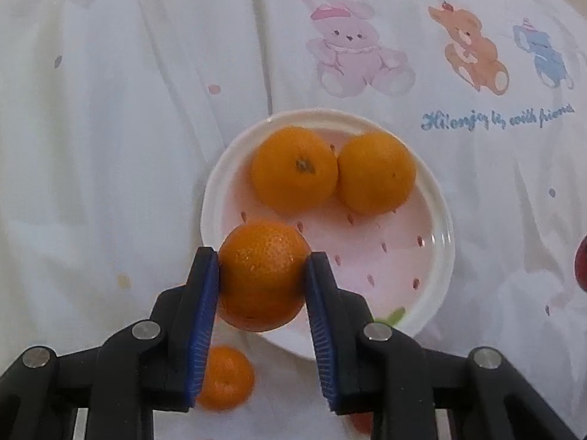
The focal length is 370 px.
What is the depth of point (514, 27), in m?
0.42
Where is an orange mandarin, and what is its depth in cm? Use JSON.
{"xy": [262, 284], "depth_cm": 11.7}
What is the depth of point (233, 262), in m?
0.12
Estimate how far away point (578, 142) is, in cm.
34.2
